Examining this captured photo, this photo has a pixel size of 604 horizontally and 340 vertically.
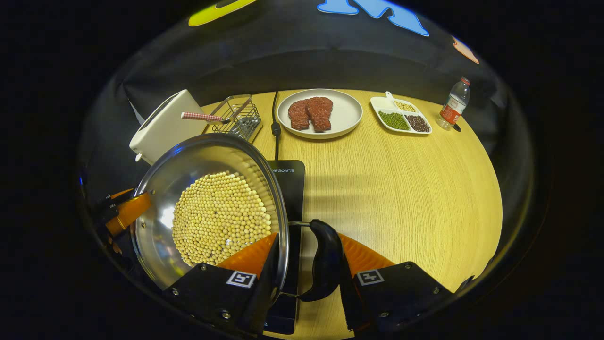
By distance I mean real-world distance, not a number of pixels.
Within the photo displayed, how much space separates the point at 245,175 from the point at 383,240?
259 millimetres

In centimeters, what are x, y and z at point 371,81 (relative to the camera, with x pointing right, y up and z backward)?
(23.4, 35.7, -38.5)

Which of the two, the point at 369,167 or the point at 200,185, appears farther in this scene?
the point at 369,167

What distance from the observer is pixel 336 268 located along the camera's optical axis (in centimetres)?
8.9

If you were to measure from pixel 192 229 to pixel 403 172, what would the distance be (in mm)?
417

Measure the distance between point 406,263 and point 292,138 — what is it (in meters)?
0.350

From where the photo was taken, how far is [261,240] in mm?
120

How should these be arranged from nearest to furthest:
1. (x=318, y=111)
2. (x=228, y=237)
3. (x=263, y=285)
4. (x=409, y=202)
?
(x=263, y=285) < (x=228, y=237) < (x=409, y=202) < (x=318, y=111)

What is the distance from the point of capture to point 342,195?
27.8 cm

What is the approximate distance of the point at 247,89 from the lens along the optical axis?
0.469 metres

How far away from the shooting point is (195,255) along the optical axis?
143 mm

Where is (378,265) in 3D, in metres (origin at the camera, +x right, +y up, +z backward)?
(0.049, -0.068, -0.073)

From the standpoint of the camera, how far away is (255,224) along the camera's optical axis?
16.7 centimetres

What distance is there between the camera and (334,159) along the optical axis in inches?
12.65

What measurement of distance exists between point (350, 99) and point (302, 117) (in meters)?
0.165

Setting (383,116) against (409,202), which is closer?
(409,202)

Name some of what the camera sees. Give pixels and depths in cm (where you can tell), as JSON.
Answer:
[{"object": "divided dish", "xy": [401, 120]}, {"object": "cooktop", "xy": [289, 182]}, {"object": "bottle", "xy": [452, 105]}, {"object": "plate", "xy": [347, 115], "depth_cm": 36.3}]

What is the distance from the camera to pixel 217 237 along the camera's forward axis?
0.525 ft
